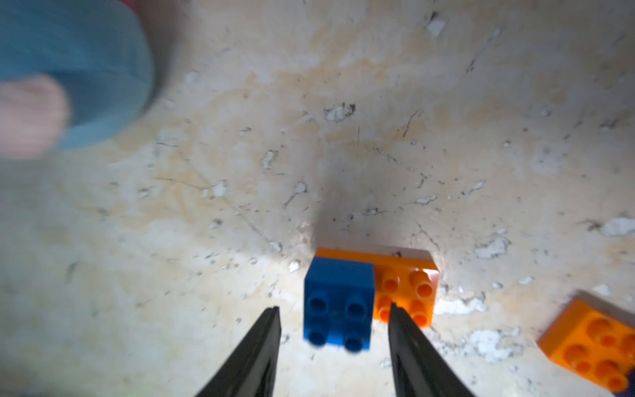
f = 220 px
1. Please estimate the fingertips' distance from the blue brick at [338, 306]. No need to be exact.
Around 1 cm.
